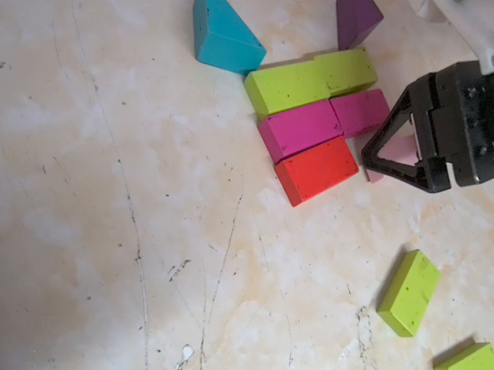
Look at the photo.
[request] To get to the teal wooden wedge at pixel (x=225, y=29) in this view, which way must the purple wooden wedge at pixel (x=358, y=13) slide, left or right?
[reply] left
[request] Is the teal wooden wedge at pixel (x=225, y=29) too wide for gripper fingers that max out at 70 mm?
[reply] Nope.
